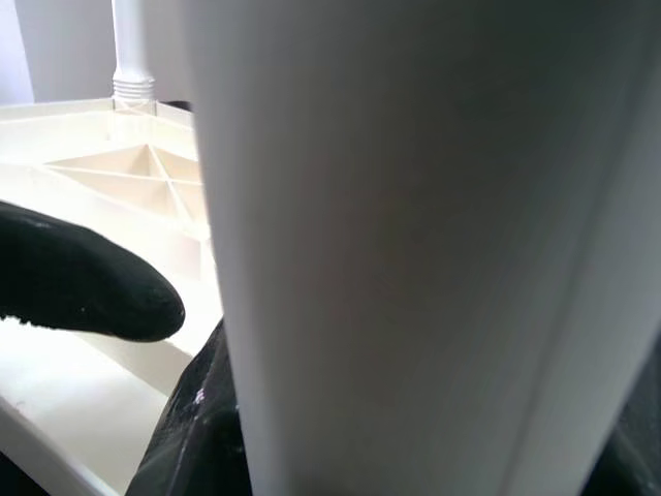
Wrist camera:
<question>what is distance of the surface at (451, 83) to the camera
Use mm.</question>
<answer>Roughly 45 millimetres</answer>
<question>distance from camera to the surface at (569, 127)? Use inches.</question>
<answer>Roughly 2 inches</answer>
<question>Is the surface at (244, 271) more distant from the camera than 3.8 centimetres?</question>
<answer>Yes</answer>
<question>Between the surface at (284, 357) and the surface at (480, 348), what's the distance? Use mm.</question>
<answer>Roughly 28 millimetres</answer>
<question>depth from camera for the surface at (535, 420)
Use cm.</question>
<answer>Roughly 6 centimetres</answer>
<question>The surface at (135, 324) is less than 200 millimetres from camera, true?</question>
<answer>Yes</answer>
